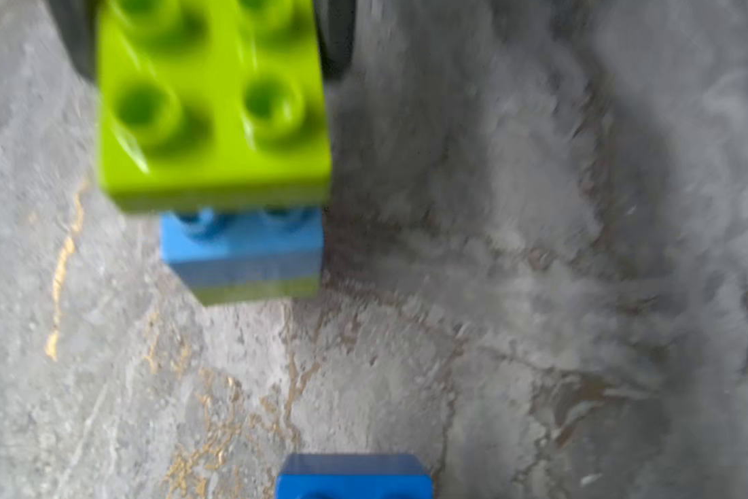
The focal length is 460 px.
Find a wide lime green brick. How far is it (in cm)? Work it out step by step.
Position in the image: (210, 69)
Edges: (98, 45), (316, 43)
Size in pixels = √((316 - 98)² + (45 - 43)²) = 218 px
Actual size ≈ 3.5 cm
Depth = focal length × actual size / size in pixels = 460 × 3.5 / 218 = 7.4 cm
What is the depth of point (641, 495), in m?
0.163
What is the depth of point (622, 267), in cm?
18.4
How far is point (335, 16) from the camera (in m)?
0.080
